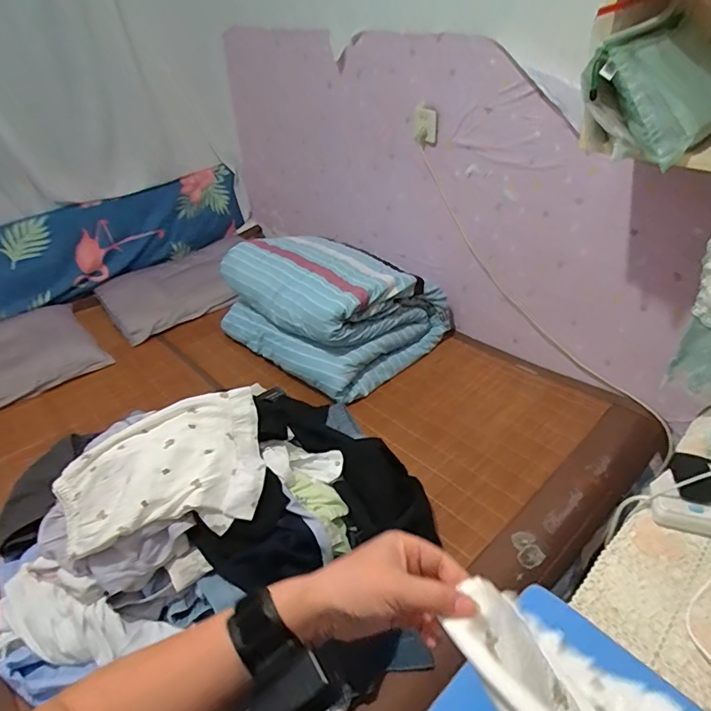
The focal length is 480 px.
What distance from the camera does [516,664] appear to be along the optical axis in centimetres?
33.4

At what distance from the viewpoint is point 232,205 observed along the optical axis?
2378 mm

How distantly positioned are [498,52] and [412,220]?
619 millimetres

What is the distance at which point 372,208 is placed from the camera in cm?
188.1

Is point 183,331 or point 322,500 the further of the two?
point 183,331

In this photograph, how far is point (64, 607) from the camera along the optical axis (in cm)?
89.3

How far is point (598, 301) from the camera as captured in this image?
1.327 metres

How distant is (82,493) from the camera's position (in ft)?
3.033

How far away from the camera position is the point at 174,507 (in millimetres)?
849

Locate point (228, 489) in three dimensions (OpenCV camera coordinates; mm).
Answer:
(-233, 245, 884)

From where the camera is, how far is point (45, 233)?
1.933 meters

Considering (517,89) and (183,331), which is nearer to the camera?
(517,89)

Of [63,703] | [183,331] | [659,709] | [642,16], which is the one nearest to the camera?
[63,703]

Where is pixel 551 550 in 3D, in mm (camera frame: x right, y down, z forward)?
(429, 427, 1056)

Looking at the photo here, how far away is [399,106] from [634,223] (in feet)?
2.629

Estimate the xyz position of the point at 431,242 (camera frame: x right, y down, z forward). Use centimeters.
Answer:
(26.9, -40.2, 171.8)

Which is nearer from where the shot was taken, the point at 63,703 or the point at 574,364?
the point at 63,703

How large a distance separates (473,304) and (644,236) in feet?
1.919

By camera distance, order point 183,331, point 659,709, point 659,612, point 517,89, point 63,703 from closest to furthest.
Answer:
point 63,703 → point 659,709 → point 659,612 → point 517,89 → point 183,331

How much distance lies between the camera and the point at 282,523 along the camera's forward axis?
90.4 cm

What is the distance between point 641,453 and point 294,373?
100.7cm

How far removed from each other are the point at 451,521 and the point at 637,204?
33.85 inches

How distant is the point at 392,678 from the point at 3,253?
1.939 metres
